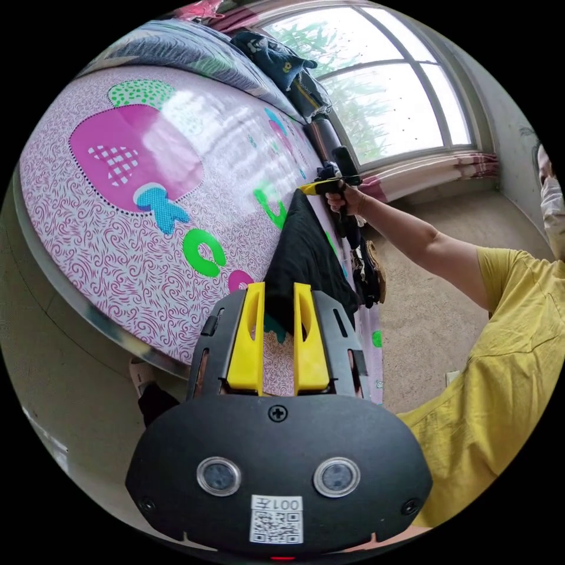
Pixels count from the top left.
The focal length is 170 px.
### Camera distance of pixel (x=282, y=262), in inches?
Roughly 7.6 inches.

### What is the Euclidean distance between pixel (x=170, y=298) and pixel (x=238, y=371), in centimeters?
Best guess: 7.3 centimeters.

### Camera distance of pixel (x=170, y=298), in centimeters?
The camera is 9.9 centimeters from pixel (x=170, y=298).

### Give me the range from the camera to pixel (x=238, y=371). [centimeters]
About 6.6 centimeters.

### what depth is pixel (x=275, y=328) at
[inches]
Pixel (x=275, y=328) sits about 7.6 inches away.

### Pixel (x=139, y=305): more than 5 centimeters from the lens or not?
Yes

